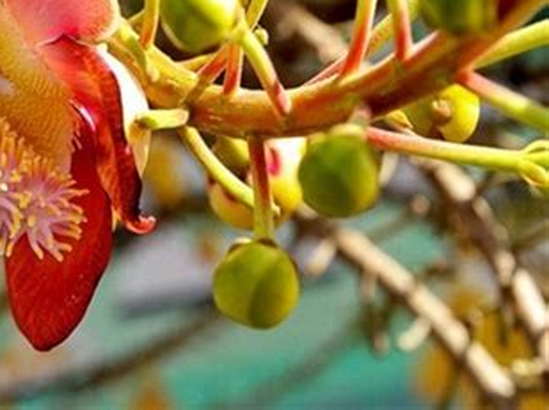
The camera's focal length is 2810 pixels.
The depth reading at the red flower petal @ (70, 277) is 0.52 metres.
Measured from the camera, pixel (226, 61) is 0.50 metres away.
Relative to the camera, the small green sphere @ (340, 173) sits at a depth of 0.45 metres.
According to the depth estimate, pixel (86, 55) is 0.51 metres from the camera.
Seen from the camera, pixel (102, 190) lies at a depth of 0.52 metres.
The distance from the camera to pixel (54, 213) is 0.51 metres.
